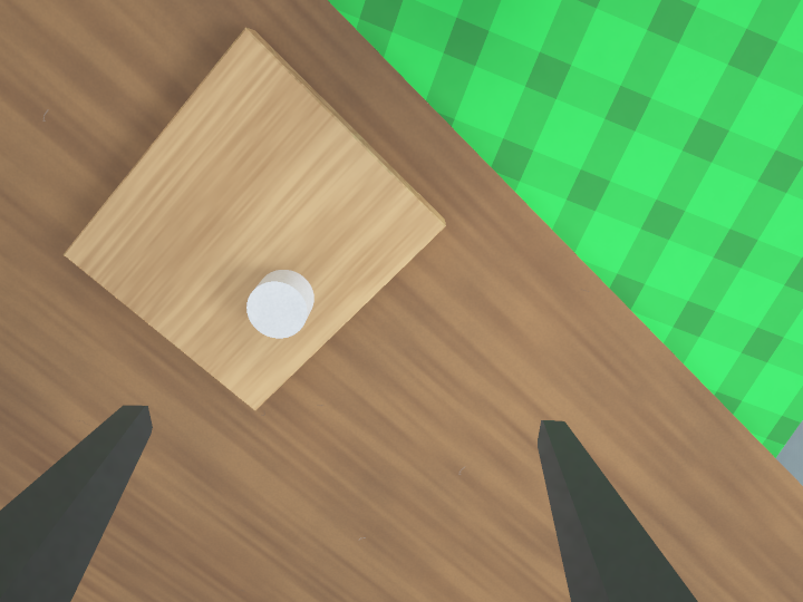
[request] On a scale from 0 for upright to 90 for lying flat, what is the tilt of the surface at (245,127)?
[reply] 90 deg
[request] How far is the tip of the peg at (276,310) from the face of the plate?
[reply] 1.1 cm
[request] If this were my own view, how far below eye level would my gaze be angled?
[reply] 70 deg
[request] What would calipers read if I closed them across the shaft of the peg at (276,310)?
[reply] 1.6 cm
